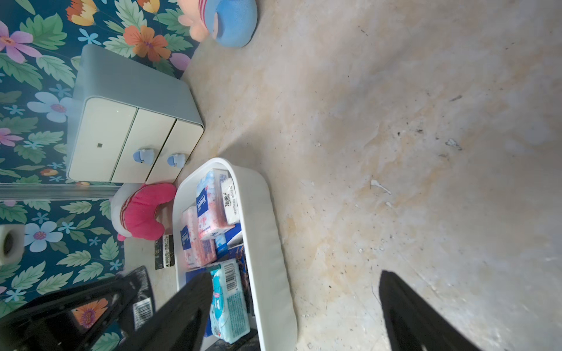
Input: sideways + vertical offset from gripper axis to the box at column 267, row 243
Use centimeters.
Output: 2.5 left; 8.9 down
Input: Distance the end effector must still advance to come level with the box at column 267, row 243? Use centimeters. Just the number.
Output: 11.3
